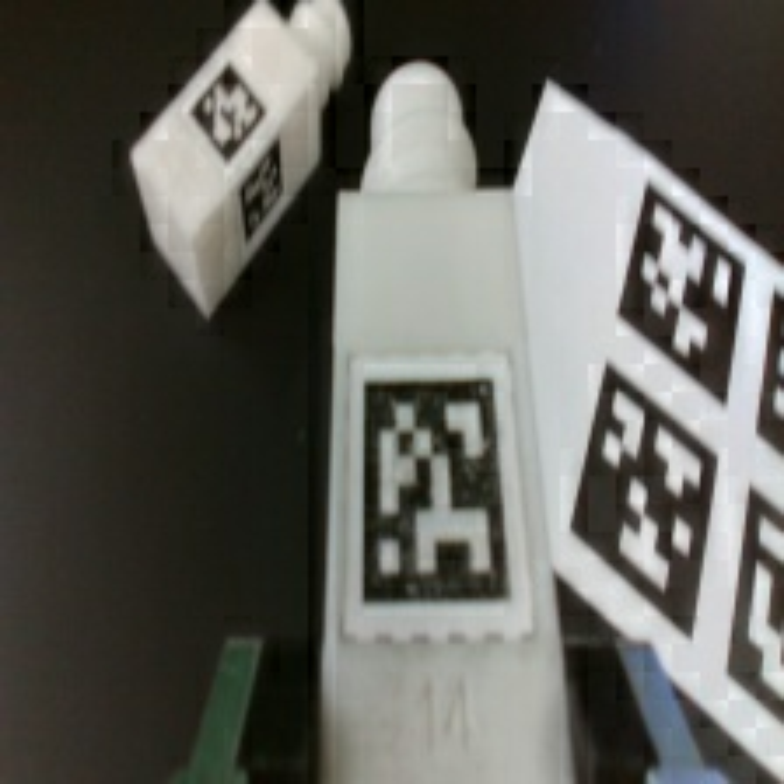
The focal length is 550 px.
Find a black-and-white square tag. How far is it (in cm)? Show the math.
Position in the image: (645, 484)
Edge pixels: (580, 490), (708, 509)
Span in the image = √((708 − 580)² + (509 − 490)²) = 129 px
Real span ≈ 5.0 cm
Depth = focal length × real span / span in the image = 550 × 5.0 / 129 = 21.3 cm
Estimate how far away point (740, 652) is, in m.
0.199
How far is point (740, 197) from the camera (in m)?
0.260
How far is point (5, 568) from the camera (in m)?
0.178
